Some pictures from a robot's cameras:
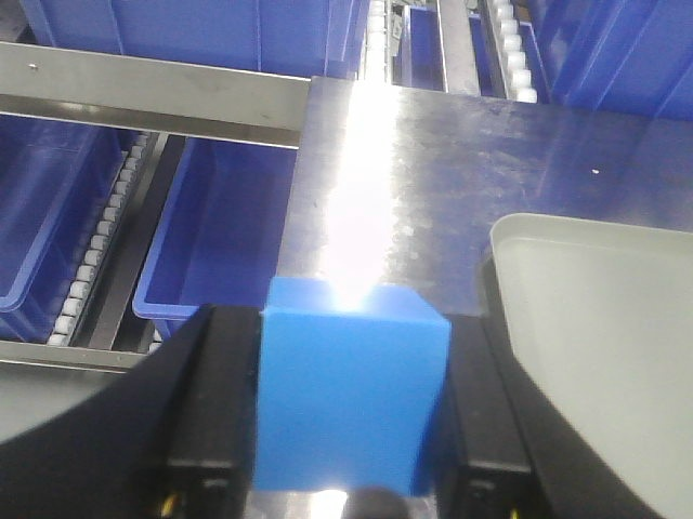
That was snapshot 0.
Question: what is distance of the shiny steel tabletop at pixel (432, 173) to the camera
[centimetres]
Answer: Somewhere near 43.2 centimeters.

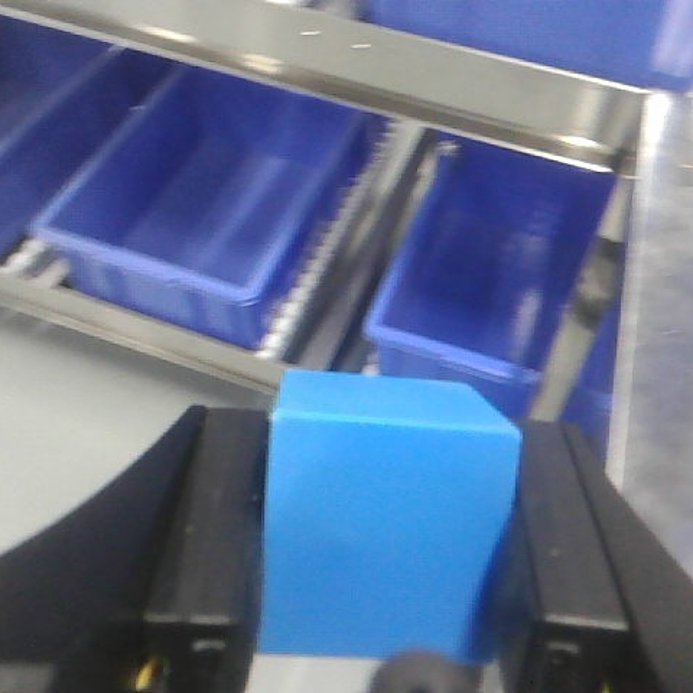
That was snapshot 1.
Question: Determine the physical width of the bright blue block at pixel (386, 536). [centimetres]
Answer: 3.3 centimeters wide.

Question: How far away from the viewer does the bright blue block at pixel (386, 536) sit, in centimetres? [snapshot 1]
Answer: The depth is 10.0 centimeters.

